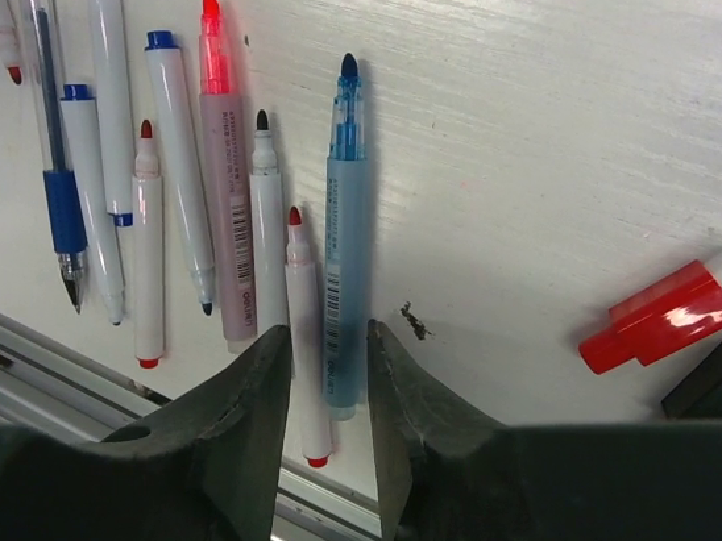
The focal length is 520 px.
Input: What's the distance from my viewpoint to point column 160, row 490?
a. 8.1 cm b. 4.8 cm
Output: b.
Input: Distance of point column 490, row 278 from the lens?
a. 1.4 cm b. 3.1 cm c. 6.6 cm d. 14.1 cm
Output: d.
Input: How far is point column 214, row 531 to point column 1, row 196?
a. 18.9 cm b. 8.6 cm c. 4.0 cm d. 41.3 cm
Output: a.
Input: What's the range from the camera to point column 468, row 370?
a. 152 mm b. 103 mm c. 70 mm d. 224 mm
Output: a.
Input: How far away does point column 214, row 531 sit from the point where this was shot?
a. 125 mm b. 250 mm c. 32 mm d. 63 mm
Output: d.
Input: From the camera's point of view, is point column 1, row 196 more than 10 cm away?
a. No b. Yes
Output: b.
